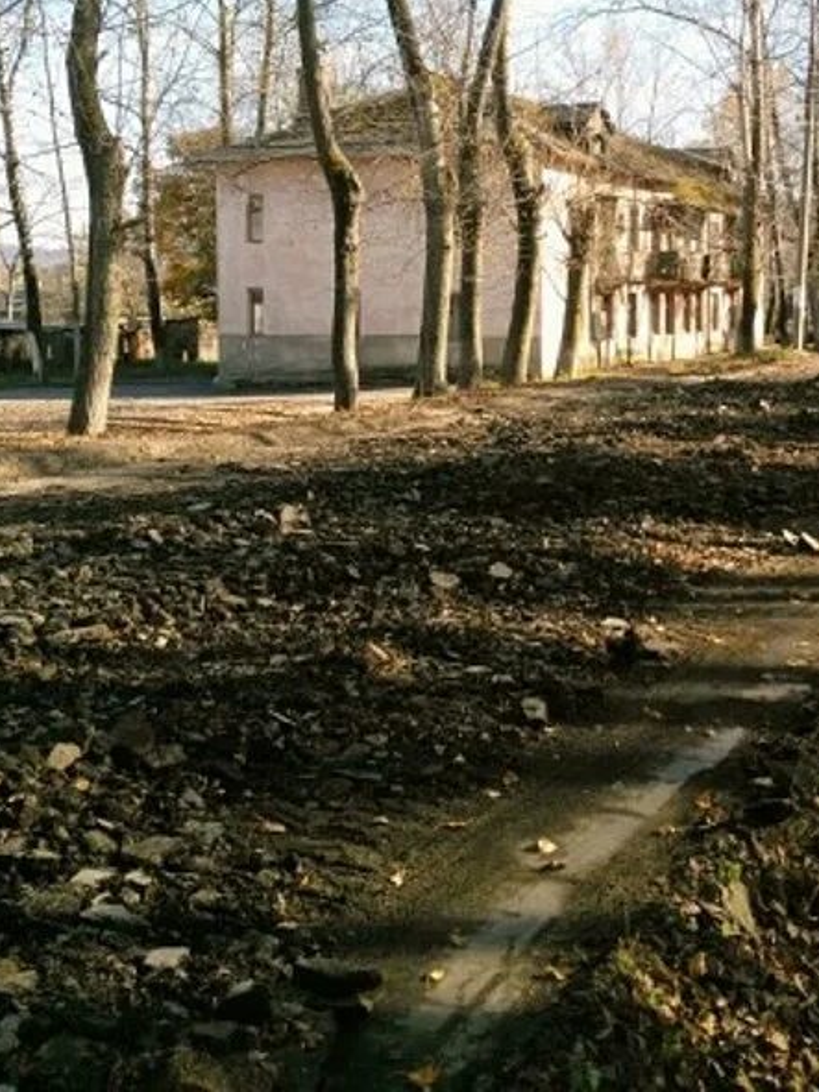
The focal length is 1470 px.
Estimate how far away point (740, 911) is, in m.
4.86
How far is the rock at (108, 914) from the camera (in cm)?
435.2
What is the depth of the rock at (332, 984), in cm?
416.8
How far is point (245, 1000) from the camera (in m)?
3.94
